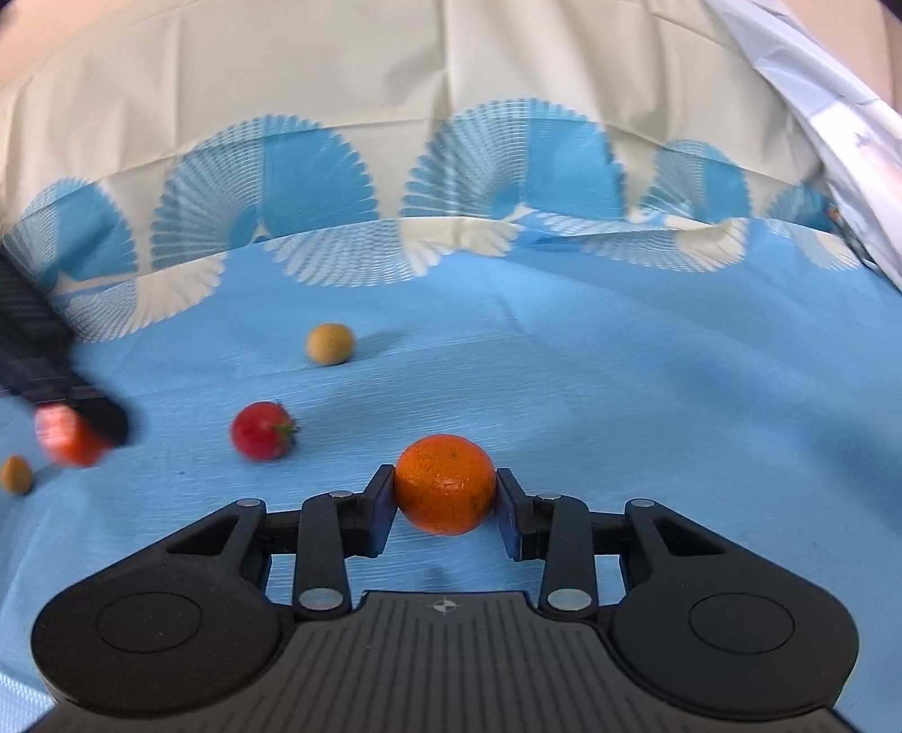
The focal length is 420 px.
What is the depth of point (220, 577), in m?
0.058
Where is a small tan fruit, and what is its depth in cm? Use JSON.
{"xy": [330, 342], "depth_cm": 23.8}
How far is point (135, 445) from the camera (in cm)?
19.4
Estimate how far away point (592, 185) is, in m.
0.415
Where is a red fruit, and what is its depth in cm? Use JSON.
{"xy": [264, 431], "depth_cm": 17.6}
